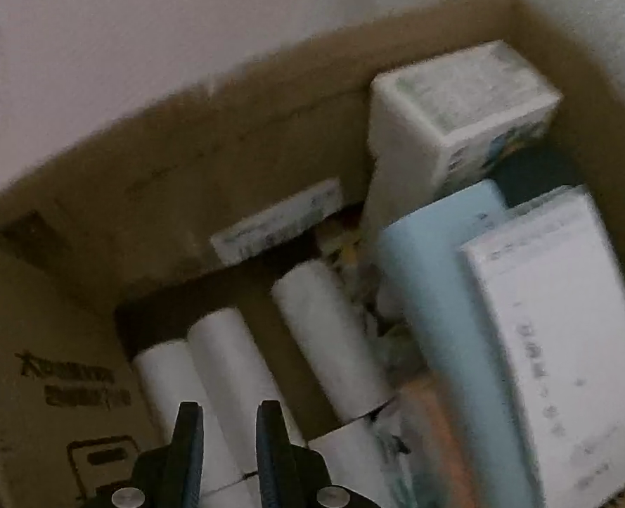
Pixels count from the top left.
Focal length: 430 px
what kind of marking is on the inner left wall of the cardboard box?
dark printed lettering and an outlined symbol
What depth does the camera see the spot at (x=524, y=230) at? Answer in centimeters. Reply in plain English.
About 15.2 centimetres.
Distance between the spot at (x=474, y=55) and the spot at (x=442, y=305) please
Answer in centimeters. Reply in plain English.
10.9 centimetres
How far is it from the spot at (x=444, y=217) over to the white carton at (x=456, y=108)? Answer in centimeters. Reply in plain English.
That's roughly 4.3 centimetres.
Depth of the white carton at (x=456, y=108) from the viewer? Answer in centimeters. Reply in plain English.
Maybe 15.7 centimetres.
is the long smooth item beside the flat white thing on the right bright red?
no, it's light blue.
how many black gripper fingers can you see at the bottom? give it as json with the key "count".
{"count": 2}
